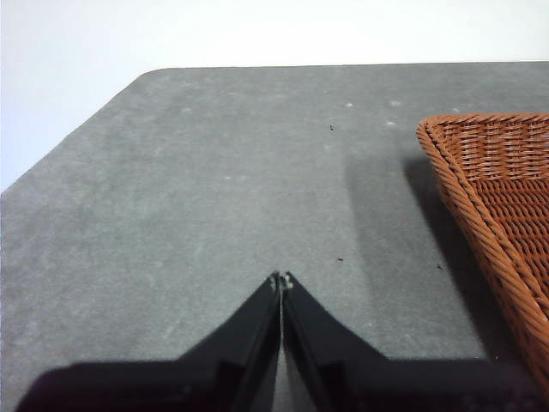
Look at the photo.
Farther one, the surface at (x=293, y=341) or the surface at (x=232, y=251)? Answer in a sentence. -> Of the surface at (x=293, y=341) and the surface at (x=232, y=251), the more remote from the camera is the surface at (x=232, y=251).
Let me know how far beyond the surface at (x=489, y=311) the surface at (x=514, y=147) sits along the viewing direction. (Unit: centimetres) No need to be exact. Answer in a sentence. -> In this image, the surface at (x=514, y=147) is behind the surface at (x=489, y=311) by roughly 10 cm.
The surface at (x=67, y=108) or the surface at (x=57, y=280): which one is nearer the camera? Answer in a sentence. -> From the camera's viewpoint, the closer of the surface at (x=67, y=108) and the surface at (x=57, y=280) is the surface at (x=57, y=280).
